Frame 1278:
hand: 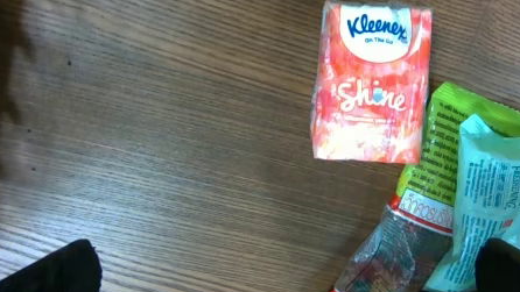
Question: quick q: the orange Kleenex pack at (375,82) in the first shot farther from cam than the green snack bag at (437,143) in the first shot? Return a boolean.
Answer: false

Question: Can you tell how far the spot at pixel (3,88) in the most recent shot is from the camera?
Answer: approximately 215 millimetres

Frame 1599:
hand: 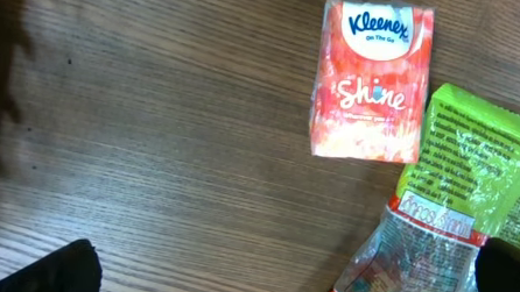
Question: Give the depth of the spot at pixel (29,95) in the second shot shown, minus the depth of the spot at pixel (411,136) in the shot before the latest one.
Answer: 38 millimetres

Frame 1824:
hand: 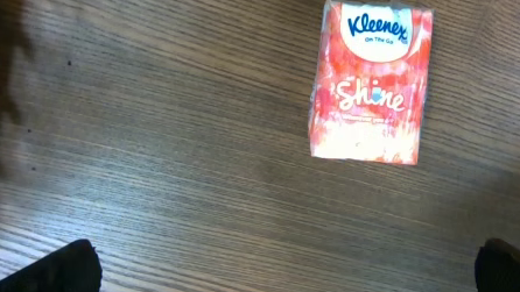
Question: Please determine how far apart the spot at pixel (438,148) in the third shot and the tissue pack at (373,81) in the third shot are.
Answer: approximately 72 millimetres

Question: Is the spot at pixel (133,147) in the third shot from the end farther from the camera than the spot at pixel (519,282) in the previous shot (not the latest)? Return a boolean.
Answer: true

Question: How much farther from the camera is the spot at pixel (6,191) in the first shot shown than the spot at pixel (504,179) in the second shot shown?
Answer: 36 millimetres

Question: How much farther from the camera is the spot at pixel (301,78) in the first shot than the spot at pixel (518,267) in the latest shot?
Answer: 129 millimetres

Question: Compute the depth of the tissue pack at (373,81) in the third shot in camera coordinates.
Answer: approximately 169 millimetres

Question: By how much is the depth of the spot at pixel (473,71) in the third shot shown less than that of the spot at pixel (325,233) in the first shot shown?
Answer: 33 millimetres

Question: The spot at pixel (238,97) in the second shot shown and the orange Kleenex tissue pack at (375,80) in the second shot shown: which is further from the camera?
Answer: the spot at pixel (238,97) in the second shot shown

